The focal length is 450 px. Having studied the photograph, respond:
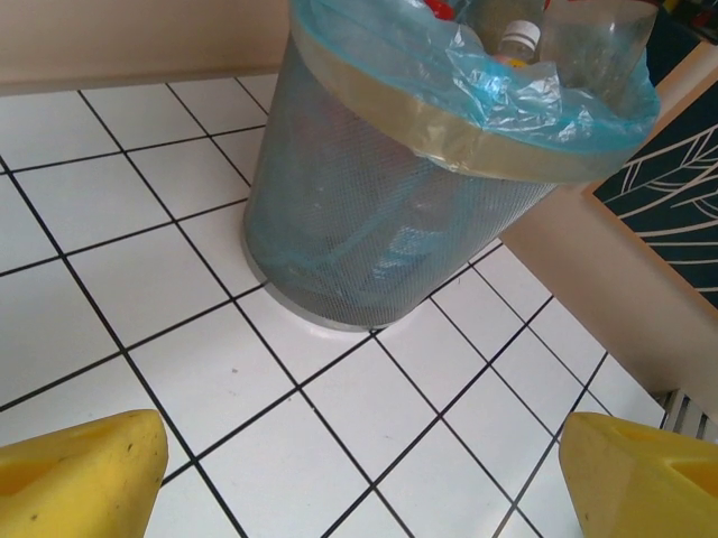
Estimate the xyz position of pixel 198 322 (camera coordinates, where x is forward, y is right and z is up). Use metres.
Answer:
(0.378, -0.135, -0.043)

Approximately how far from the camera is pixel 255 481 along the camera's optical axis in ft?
1.063

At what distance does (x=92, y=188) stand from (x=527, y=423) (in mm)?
490

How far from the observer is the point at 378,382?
0.416 m

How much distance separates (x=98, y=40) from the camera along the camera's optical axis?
1.611 ft

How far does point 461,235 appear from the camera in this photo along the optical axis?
12.51 inches

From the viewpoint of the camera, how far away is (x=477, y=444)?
421mm

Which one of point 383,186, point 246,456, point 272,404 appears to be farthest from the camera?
point 272,404

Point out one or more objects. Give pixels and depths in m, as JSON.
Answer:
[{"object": "bin", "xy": [370, 224], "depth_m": 0.307}, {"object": "white tiled floor", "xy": [147, 293], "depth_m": 0.375}]

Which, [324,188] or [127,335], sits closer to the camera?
[324,188]

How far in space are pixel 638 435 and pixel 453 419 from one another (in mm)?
368

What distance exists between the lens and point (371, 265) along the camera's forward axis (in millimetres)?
343

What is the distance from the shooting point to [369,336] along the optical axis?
0.443m

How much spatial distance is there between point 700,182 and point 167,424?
61.7cm

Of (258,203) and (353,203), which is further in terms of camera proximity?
(258,203)

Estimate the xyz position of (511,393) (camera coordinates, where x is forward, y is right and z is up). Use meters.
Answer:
(0.475, 0.166, -0.132)

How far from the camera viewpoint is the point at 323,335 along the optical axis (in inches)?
16.62

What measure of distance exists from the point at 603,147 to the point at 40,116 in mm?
494
